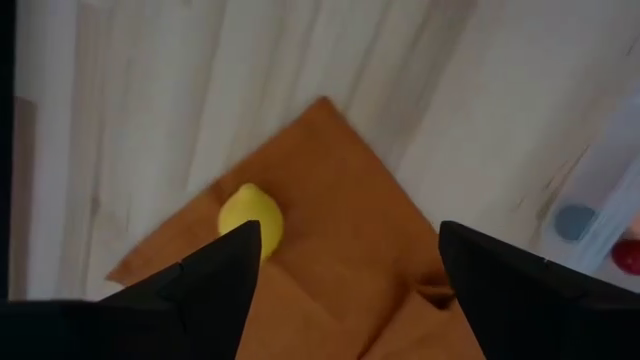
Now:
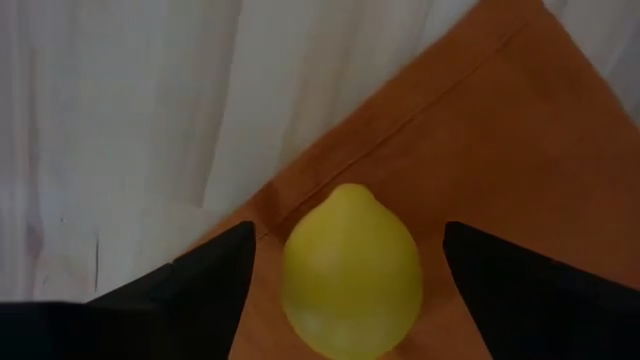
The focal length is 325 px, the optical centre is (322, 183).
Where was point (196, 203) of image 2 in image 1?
[182, 188]
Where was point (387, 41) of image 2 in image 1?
[271, 119]
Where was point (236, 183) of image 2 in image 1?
[202, 179]
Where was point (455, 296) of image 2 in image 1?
[308, 238]
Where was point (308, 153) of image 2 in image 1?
[236, 167]
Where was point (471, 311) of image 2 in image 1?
on the gripper
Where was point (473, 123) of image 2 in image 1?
[309, 158]
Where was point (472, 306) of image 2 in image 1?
on the gripper
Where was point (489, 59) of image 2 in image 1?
[314, 131]
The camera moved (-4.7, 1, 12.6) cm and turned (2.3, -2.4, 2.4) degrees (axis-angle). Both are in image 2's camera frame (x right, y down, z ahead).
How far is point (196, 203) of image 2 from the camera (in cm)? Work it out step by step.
Same point in image 1: (182, 188)
Lens distortion: small
With the camera's turn undone = (182, 188) rotated by (-2.3, 2.4, -2.4) degrees = (198, 206)
Shift in y = 206 − 203 = 3 px, too small to triangulate
Depth ≈ 12.1 cm
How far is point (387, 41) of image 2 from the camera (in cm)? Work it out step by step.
Same point in image 1: (271, 119)
Lens distortion: small
With the camera's turn undone = (271, 119) rotated by (-2.3, 2.4, -2.4) degrees = (283, 135)
Shift in x = 283 − 387 = -104 px
Pixels from centre = 283 − 322 = -39 px
Depth = (focal length × move right − pixels from centre × move ahead) / shift = (325 × (-4.7) − (-39) × 12.6) / (-104) = (-1527.5 − (-491.4)) / (-104) = -1036.1 / (-104) = 10.0 cm
